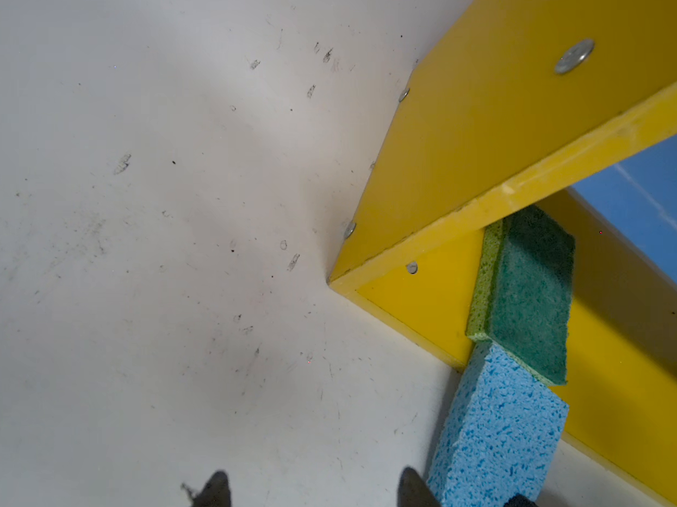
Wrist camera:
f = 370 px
Question: Swinging the camera left or right: which one points it more away from the green sponge @ (523, 287)?
Answer: left

Question: From the camera's view, does the blue sponge @ (501, 434) add to the count of things on the gripper's right side?
Answer: yes

